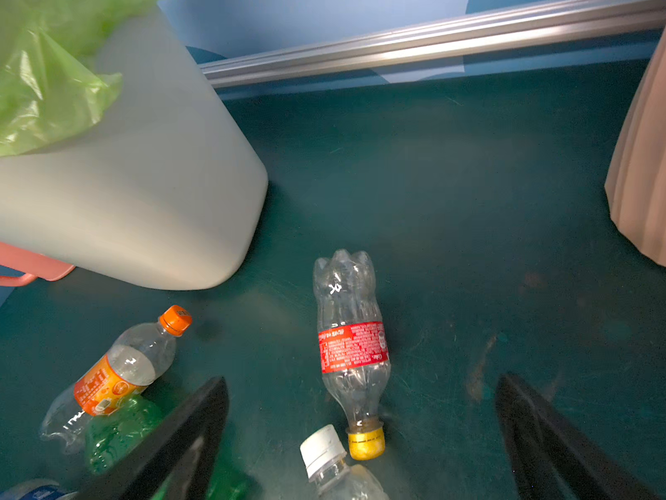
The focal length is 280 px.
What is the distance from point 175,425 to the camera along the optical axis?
0.255 feet

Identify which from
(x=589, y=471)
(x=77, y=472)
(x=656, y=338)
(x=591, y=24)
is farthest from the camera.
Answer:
(x=77, y=472)

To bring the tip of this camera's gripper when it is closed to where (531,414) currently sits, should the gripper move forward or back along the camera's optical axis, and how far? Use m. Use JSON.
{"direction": "back", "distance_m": 0.022}

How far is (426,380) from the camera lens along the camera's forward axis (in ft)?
0.842

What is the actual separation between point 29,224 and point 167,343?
17.1cm

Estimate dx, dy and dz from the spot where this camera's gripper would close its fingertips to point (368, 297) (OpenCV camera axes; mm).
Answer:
(28, -4, 162)

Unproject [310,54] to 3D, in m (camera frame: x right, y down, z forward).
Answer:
(-0.032, -0.270, 0.401)

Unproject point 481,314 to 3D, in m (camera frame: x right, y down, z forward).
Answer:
(0.141, 0.056, 0.260)

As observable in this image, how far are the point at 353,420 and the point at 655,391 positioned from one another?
0.225 metres

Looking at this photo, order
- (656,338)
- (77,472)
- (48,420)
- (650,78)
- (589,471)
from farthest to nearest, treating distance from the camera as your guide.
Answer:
(77,472) > (48,420) > (656,338) > (650,78) > (589,471)

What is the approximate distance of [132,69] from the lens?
0.222 meters

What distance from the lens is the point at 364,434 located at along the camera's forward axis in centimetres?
23.2

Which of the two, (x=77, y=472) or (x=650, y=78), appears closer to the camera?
(x=650, y=78)

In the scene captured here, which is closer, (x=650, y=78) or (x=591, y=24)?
(x=650, y=78)

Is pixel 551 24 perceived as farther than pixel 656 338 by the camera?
Yes

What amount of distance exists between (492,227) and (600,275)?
0.097 m

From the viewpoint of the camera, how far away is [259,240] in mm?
402

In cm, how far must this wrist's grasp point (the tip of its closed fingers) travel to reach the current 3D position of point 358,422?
16.5

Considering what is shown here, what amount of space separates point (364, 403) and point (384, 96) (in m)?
0.410

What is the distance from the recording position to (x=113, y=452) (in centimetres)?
27.8

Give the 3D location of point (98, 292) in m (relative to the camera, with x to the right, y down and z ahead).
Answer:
(-0.370, 0.061, 0.482)

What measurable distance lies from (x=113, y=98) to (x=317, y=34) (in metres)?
0.336

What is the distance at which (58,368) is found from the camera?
44.0 centimetres

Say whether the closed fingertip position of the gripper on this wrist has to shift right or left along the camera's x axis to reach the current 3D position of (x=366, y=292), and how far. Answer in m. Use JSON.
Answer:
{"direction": "right", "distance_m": 0.027}

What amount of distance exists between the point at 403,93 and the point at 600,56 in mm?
254

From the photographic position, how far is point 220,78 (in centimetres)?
49.6

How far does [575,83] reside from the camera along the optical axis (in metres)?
0.323
